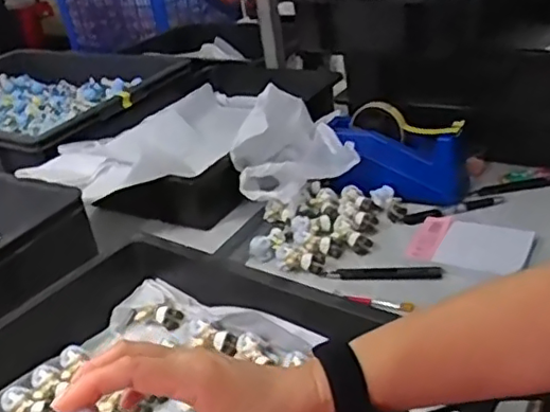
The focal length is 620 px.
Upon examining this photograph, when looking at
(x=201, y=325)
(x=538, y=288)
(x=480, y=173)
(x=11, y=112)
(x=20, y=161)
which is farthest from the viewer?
(x=11, y=112)

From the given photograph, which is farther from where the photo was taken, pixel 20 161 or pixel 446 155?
pixel 20 161

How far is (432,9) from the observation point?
744 millimetres

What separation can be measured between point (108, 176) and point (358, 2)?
1.331ft

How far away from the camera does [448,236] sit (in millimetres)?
742

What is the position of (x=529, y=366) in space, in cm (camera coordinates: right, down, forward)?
(15.3, 9.7, 38.1)

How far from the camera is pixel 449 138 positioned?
0.77m

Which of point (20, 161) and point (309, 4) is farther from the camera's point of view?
point (20, 161)

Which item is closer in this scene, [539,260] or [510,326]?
[510,326]

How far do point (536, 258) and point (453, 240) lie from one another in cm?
9.7

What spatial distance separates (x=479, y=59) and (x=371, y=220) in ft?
0.78

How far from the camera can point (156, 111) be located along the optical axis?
1088mm

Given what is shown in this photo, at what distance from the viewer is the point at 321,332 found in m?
0.58

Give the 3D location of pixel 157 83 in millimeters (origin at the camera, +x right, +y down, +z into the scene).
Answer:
(-204, -212, 1073)

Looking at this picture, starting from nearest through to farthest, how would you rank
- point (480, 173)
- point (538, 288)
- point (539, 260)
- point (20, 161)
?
point (538, 288) < point (539, 260) < point (480, 173) < point (20, 161)

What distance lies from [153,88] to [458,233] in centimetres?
58.3

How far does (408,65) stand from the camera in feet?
2.73

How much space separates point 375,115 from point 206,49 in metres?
0.49

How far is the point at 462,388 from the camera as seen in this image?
0.38m

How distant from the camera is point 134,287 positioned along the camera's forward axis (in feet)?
2.39

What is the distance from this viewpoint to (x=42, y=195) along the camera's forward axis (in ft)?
2.65

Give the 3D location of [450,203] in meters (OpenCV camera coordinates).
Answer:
(0.222, -0.003, 0.800)

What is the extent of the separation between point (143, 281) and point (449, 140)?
404 mm
